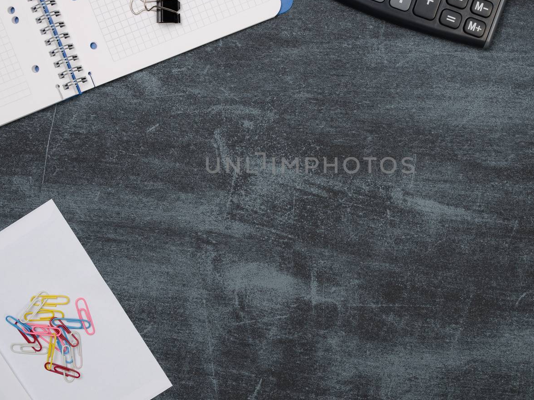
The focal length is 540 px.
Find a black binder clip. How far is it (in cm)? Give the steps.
Pixel: (161, 4)
Edge pixels: (129, 1), (180, 6)
Span in the image = sqrt((180 - 129)^2 + (6 - 1)^2) = 51 px
Physical span: about 3.5 cm
Distance = focal length * physical span / span in the image = 540 * 3.5 / 51 = 37.1 cm
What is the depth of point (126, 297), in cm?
38.7
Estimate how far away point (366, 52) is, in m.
0.379
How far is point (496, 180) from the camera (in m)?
0.380
